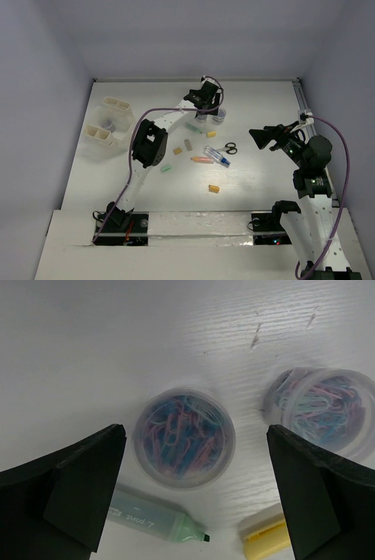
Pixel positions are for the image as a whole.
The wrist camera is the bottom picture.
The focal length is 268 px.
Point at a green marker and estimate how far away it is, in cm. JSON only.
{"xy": [152, 519], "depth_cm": 19.2}
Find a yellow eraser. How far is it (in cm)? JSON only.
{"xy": [265, 536], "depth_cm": 19.4}
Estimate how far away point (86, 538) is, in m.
0.104
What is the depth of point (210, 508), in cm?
20.4
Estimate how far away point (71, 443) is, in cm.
19.7
